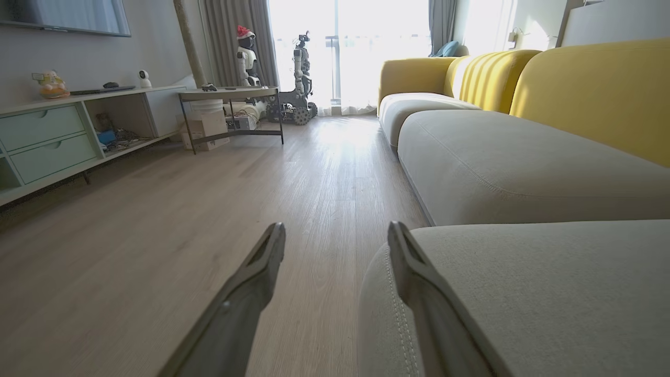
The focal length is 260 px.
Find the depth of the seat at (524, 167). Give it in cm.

about 62.3 cm

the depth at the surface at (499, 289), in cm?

about 29.2 cm

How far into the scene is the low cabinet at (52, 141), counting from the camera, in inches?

about 50.1 in

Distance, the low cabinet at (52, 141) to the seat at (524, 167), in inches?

about 78.6 in

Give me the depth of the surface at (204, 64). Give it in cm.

about 319.7 cm

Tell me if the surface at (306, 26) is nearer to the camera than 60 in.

no

